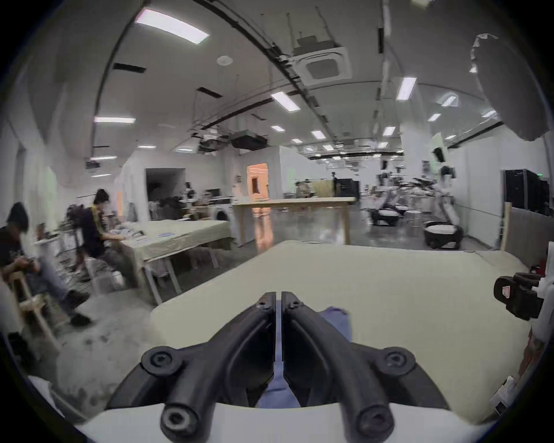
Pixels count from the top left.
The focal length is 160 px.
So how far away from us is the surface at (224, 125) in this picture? ~21.7 feet
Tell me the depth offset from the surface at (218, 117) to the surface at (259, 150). ~6.9 feet
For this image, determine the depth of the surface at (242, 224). ~8.7 feet
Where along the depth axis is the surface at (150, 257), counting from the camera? ~3.5 feet
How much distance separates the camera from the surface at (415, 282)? ~1.8 feet
